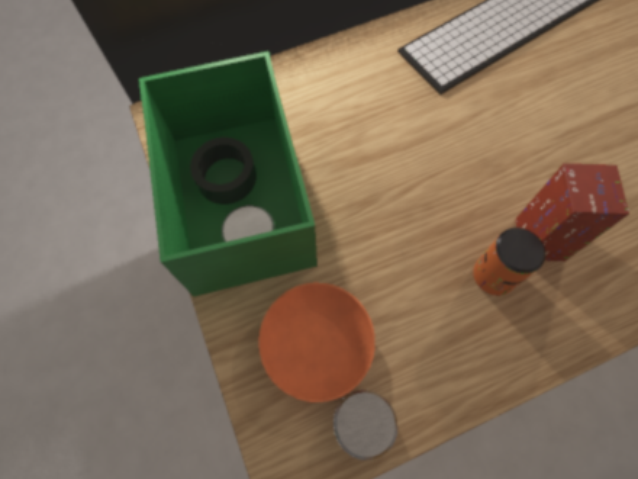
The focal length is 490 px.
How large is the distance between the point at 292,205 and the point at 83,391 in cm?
114.1

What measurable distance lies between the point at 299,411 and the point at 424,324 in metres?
0.222

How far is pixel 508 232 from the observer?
2.201ft

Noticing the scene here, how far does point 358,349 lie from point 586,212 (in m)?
0.355

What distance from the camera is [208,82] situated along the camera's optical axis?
29.63 inches

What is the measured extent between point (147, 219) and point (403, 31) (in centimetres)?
118.6

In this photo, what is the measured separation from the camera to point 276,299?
767mm

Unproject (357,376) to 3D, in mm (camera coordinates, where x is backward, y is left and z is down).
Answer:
(-701, -53, 190)

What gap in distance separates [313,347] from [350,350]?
0.175 feet

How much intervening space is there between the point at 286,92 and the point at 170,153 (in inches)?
10.04

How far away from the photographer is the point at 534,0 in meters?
0.964

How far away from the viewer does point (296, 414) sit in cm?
70.8

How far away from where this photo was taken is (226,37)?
0.990 metres

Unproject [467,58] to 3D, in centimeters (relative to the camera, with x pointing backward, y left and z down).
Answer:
(-91.2, -28.4, -34.5)

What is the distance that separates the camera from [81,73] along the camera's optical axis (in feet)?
6.626

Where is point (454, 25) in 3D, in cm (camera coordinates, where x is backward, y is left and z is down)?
(-94.4, -27.0, -42.5)

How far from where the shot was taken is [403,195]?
829mm

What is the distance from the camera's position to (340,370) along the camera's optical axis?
0.722 metres
